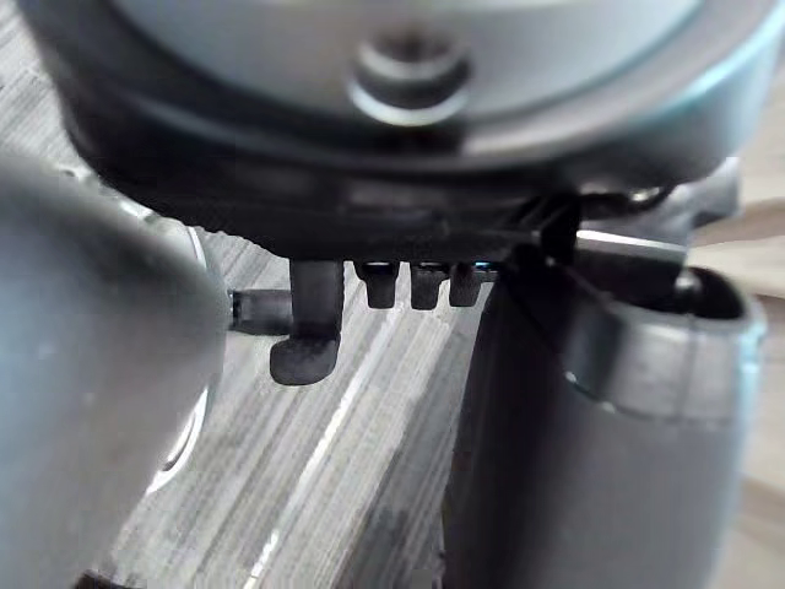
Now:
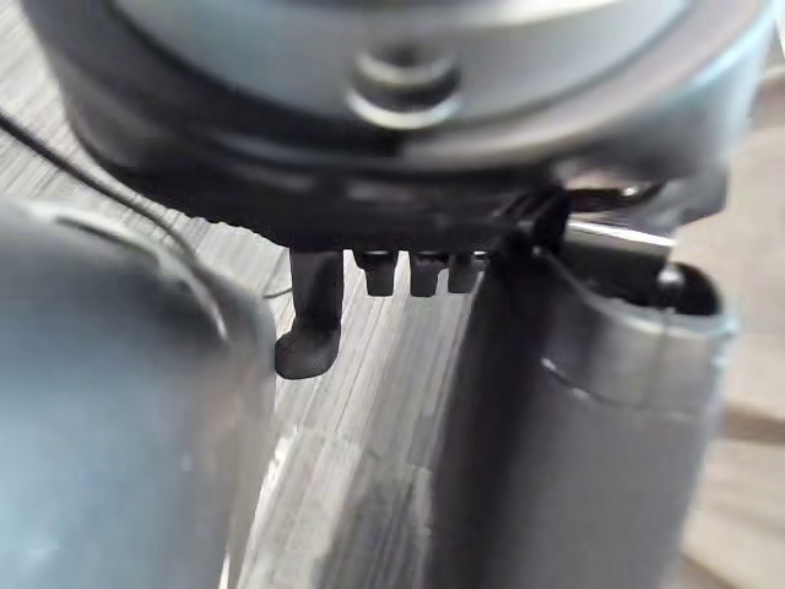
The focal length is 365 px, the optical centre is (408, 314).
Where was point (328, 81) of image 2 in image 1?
moved
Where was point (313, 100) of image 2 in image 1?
moved
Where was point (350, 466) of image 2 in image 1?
[425, 360]
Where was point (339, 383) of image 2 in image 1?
hidden
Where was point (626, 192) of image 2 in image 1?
moved
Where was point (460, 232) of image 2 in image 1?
on the gripper
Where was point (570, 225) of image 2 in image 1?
moved
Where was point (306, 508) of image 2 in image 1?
[386, 385]
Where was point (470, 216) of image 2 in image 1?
on the gripper
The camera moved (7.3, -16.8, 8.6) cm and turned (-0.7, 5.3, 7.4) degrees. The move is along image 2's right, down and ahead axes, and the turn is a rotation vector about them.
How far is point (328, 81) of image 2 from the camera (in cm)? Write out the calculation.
Same point in image 1: it moved, so can't triangulate
Depth by eye ≈ 4.4 cm
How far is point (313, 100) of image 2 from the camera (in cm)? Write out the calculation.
Same point in image 1: it moved, so can't triangulate
Depth by eye ≈ 4.5 cm
